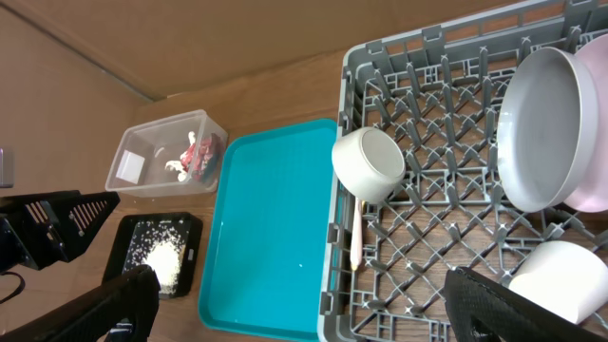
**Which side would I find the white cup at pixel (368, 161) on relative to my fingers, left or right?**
right

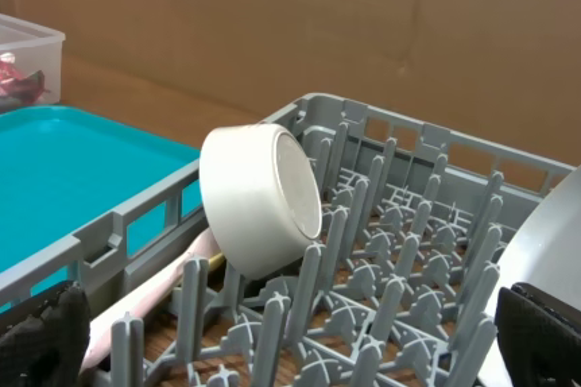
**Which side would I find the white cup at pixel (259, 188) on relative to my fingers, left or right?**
left

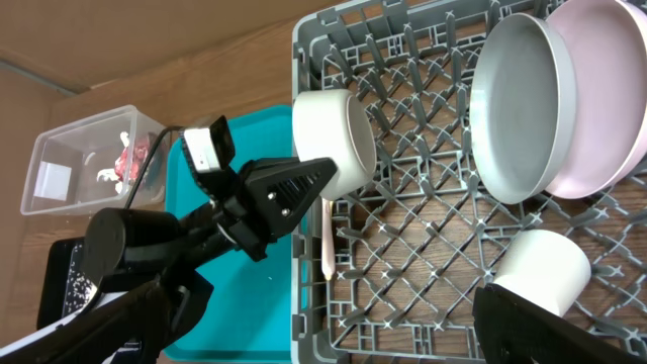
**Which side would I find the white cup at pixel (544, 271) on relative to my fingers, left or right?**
right

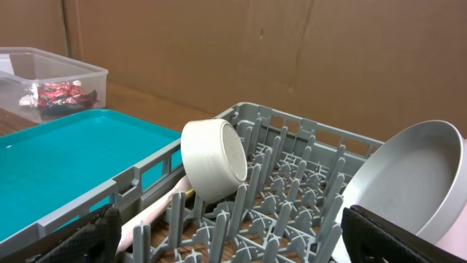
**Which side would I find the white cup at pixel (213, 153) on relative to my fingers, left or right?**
left

